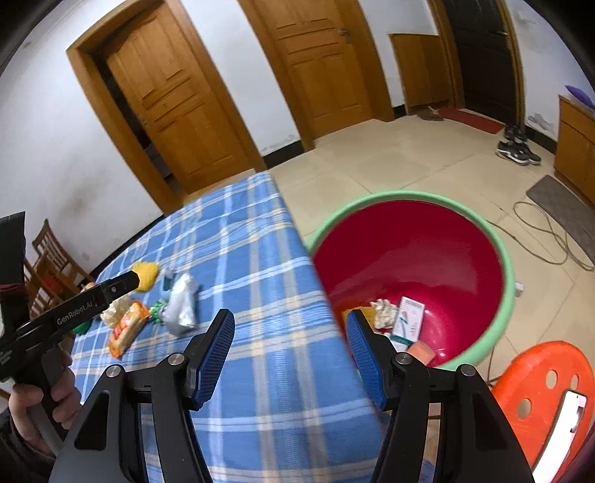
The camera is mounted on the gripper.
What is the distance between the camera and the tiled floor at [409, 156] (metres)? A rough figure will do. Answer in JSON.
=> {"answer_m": 1.3}
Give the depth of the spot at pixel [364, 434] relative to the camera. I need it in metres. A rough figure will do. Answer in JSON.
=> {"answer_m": 0.1}
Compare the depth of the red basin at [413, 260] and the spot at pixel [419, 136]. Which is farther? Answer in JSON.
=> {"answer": "spot at pixel [419, 136]"}
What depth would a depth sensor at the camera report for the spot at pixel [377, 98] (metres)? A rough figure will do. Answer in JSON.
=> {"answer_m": 1.7}
